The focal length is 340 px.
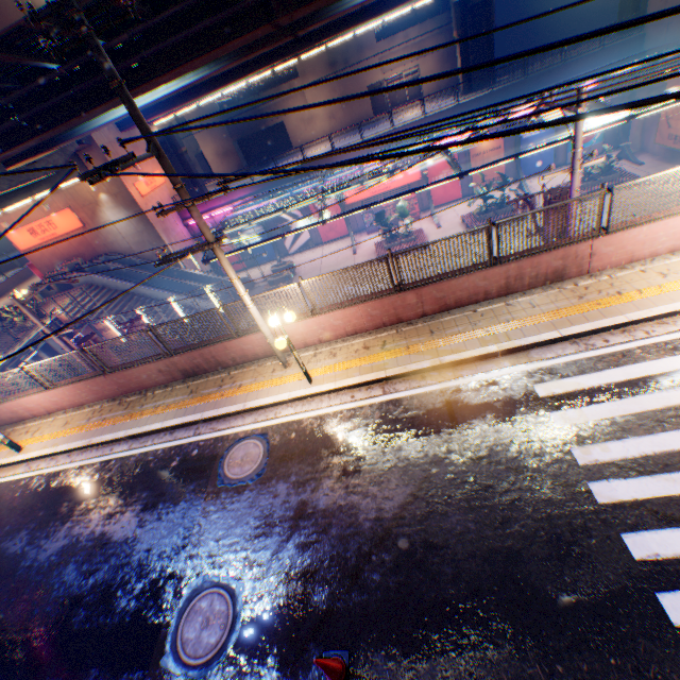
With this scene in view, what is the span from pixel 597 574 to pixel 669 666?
99 centimetres

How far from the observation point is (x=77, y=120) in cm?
1218

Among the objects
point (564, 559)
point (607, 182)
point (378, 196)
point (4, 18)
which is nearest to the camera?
point (564, 559)

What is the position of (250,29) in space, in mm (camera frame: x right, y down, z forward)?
(-2729, -9448, 10336)

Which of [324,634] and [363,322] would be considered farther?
[363,322]

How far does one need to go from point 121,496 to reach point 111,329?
18.2m

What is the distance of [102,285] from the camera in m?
26.0

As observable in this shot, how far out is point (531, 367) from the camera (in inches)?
304

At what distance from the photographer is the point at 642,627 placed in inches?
168

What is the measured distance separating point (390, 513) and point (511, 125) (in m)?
31.0

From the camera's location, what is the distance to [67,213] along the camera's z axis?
26734 millimetres

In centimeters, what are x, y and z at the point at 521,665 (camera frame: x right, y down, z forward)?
(233, 419, 437)

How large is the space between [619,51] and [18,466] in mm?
40790

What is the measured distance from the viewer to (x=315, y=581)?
19.3ft

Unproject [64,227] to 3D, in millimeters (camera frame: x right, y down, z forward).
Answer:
(-22288, -9061, 27484)

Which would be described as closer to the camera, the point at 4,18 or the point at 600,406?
the point at 600,406

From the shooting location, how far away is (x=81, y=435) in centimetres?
1123

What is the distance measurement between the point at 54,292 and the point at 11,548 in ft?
79.3

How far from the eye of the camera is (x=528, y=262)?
8.81m

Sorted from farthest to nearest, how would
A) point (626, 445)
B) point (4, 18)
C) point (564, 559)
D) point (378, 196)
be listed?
point (378, 196) > point (4, 18) > point (626, 445) > point (564, 559)

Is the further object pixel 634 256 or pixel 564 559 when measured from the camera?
pixel 634 256

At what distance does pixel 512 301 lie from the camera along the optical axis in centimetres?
924

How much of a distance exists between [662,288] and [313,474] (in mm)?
9081
